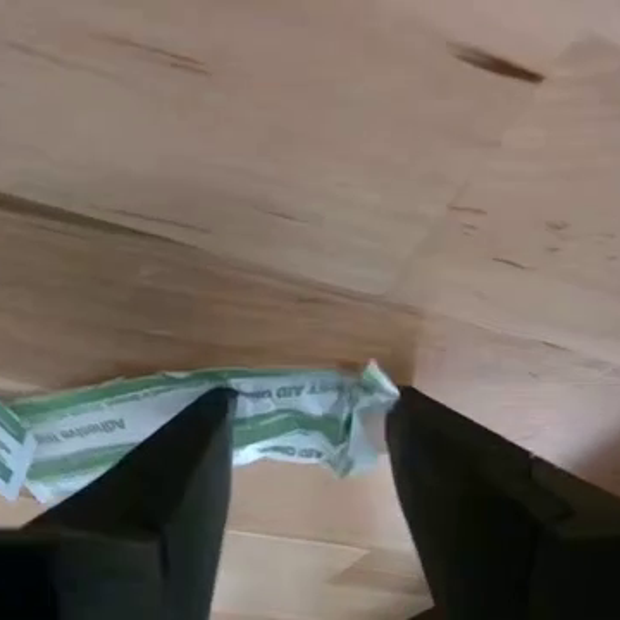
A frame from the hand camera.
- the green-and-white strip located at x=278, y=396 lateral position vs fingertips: 0.8 cm to the left
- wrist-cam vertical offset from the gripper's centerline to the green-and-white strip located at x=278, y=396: 0.5 cm up
